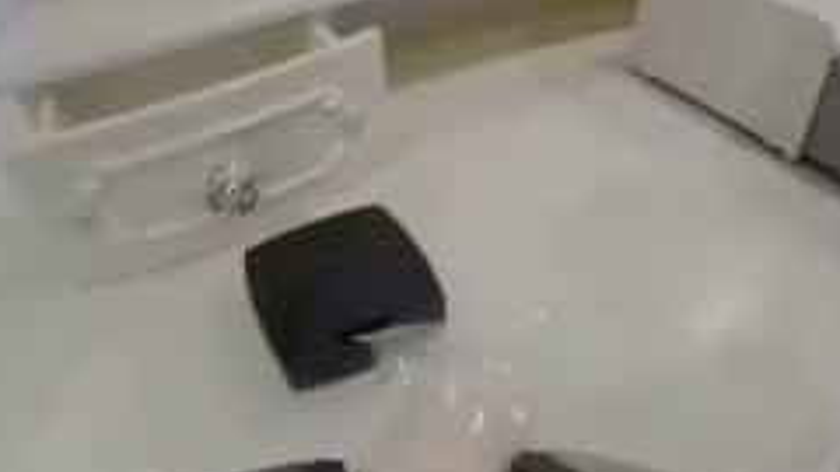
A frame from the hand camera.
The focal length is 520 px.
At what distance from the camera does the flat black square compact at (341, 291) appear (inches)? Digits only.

7.4

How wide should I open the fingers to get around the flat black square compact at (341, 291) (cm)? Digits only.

6.4

